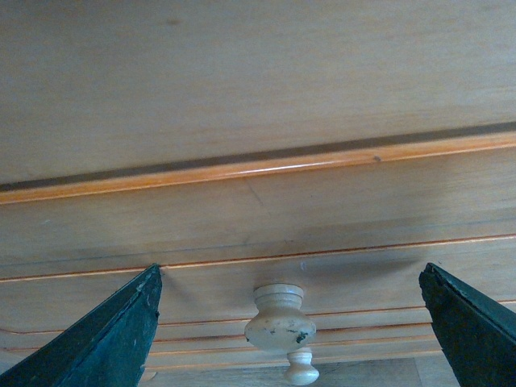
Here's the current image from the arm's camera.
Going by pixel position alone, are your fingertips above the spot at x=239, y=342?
Yes.
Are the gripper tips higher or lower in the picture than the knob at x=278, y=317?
In the picture, the gripper tips appear higher than the knob at x=278, y=317.
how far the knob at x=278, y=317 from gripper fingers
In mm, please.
Looks like 17 millimeters.
